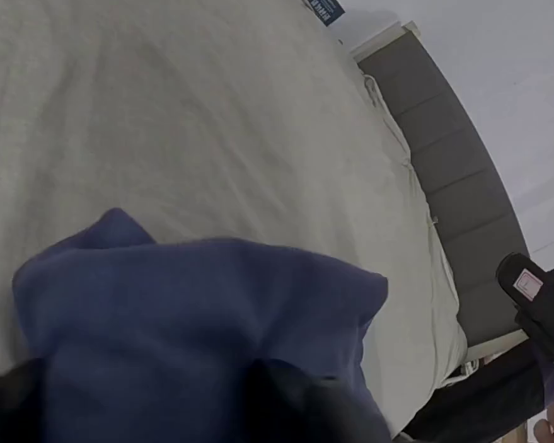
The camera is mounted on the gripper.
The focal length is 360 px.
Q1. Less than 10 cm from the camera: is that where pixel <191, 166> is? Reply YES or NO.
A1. NO.

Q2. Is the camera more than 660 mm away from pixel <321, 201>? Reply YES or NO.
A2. NO.

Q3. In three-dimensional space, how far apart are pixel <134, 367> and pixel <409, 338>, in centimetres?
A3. Approximately 54.7 cm.

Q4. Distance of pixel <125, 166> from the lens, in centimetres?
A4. Approximately 15.2 cm.

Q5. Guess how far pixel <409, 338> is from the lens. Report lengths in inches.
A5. Approximately 21.8 in.

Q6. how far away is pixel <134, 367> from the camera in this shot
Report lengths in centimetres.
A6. Approximately 9.6 cm.

